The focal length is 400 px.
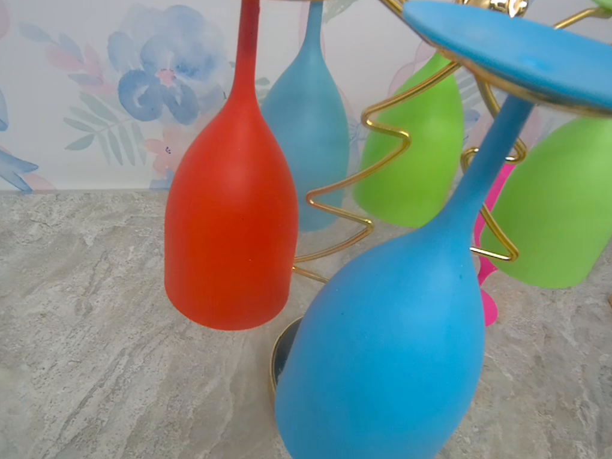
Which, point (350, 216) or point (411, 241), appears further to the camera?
point (350, 216)

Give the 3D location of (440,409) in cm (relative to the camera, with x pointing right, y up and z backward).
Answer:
(4.8, -6.1, -14.2)

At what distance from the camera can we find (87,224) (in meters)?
0.502

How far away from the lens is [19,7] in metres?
0.458

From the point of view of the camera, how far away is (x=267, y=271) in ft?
0.755

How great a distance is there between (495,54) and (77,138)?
578 millimetres

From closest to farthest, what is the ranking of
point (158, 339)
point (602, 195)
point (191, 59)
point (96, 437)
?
point (602, 195) < point (96, 437) < point (158, 339) < point (191, 59)

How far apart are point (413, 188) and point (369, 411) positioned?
22.6 cm

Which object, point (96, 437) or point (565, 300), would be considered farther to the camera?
point (565, 300)

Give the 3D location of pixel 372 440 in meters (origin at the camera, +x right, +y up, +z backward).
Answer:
(0.025, -0.075, -0.146)

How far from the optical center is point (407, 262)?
142 millimetres

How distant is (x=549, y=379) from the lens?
0.440 metres

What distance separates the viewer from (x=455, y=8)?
0.126m

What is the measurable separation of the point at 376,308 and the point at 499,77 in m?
0.076

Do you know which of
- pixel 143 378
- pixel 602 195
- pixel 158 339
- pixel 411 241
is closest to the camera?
pixel 411 241

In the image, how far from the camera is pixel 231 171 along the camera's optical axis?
0.667 ft

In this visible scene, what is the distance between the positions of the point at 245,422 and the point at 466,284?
266 mm

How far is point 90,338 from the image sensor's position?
1.231 ft

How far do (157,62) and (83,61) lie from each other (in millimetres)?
88

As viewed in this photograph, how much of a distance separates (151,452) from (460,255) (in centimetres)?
29.1

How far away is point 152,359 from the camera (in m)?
0.369

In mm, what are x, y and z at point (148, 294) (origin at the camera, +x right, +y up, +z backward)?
(-175, -69, -430)

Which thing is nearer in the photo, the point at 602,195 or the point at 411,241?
the point at 411,241
